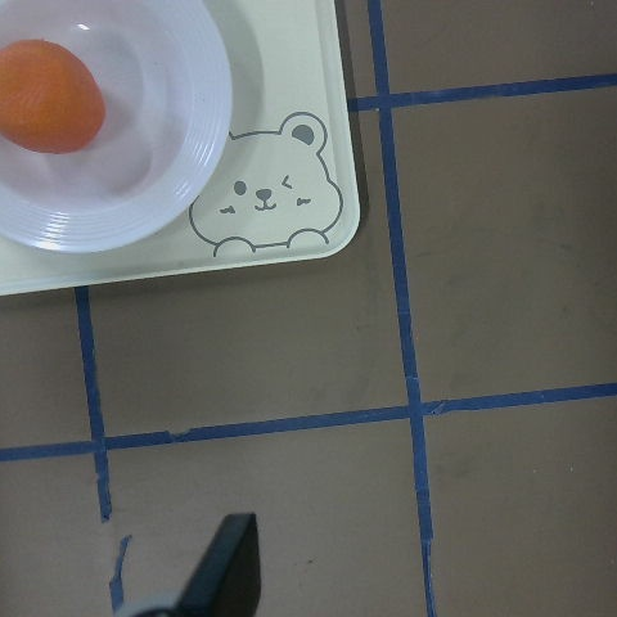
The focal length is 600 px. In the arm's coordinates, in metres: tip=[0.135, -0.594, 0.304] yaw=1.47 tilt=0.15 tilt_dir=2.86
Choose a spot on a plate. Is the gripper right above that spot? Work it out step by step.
Plate: at (153, 54)
Going straight down, the gripper lands at: (399, 395)
Gap right in the picture ≈ -0.180 m
Gap up in the picture ≈ 0.262 m
Picture right, in the arm's axes = (cos(yaw), sin(yaw)) = (cos(1.47), sin(1.47)) = (0.101, 0.995)
Picture up, in the arm's axes = (-sin(yaw), cos(yaw)) = (-0.995, 0.101)
Move = gap right · picture right + gap up · picture up = -0.180 · (0.101, 0.995) + 0.262 · (-0.995, 0.101) = (-0.279, -0.153) m
New position = tip + move = (0.135, -0.594) + (-0.279, -0.153) = (-0.144, -0.747) m
Distance to move = √((-0.279)² + (-0.153)²) = 0.318 m
Lined up (within 0.02 m)? 0.318 ≥ 0.02, so no
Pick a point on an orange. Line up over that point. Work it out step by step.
Orange: at (39, 95)
Going straight down, the gripper lands at: (399, 395)
Gap right in the picture ≈ -0.230 m
Gap up in the picture ≈ 0.207 m
Picture right, in the arm's axes = (cos(yaw), sin(yaw)) = (cos(1.47), sin(1.47)) = (0.101, 0.995)
Picture up, in the arm's axes = (-sin(yaw), cos(yaw)) = (-0.995, 0.101)
Move = gap right · picture right + gap up · picture up = -0.230 · (0.101, 0.995) + 0.207 · (-0.995, 0.101) = (-0.229, -0.208) m
New position = tip + move = (0.135, -0.594) + (-0.229, -0.208) = (-0.094, -0.802) m
Distance to move = √((-0.229)² + (-0.208)²) = 0.309 m
Lined up to begin with (within 0.02 m)? 0.309 ≥ 0.02, so no
